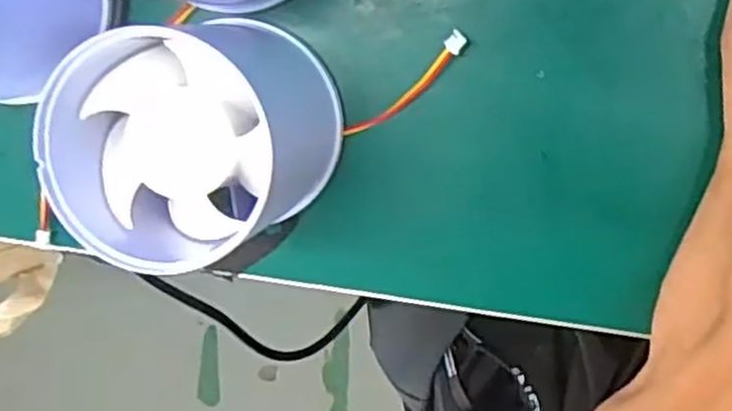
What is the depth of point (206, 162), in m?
0.162
